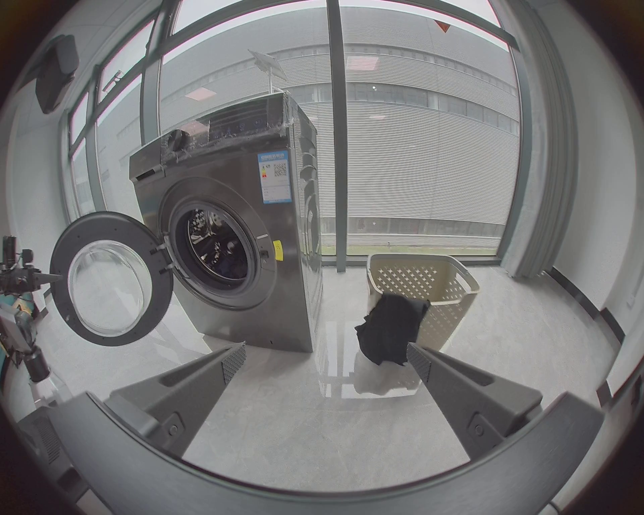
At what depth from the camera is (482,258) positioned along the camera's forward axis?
1177mm

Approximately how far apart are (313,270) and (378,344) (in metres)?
0.326

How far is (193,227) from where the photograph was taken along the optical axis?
0.560 meters

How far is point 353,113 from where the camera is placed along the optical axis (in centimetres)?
81.9

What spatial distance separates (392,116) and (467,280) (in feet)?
3.131

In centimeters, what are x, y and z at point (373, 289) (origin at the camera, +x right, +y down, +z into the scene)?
(14.8, 9.7, 50.1)

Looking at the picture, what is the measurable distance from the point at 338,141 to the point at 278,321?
35.51 inches

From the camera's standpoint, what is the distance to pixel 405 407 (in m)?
0.437

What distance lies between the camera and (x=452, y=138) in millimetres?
814

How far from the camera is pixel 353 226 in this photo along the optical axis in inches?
46.26

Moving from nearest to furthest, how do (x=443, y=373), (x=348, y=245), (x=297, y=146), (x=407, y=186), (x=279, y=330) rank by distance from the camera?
(x=443, y=373)
(x=297, y=146)
(x=279, y=330)
(x=407, y=186)
(x=348, y=245)

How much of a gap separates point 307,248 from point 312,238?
7.6 cm

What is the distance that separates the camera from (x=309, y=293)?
538 millimetres

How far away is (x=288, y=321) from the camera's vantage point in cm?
56.0

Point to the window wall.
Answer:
[430,133]

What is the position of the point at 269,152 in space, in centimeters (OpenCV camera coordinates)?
(-11.1, -21.5, 31.9)

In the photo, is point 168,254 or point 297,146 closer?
point 297,146

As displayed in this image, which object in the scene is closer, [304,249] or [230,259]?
[304,249]

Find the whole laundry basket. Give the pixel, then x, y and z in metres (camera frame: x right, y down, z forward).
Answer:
[447, 269], at (0.513, 0.053, 0.627)
